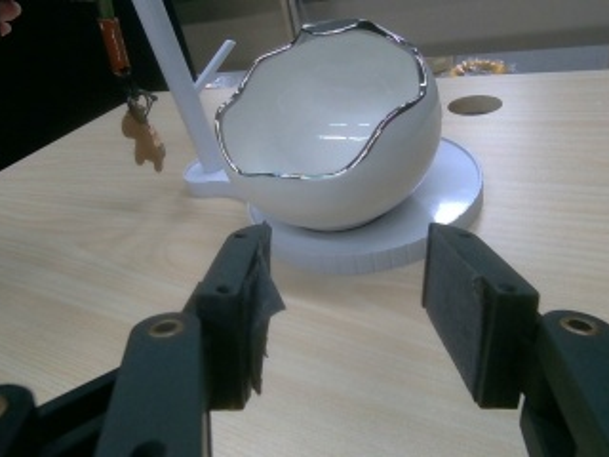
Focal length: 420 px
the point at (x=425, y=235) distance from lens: 0.242 meters
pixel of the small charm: (x=141, y=136)
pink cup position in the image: not in frame
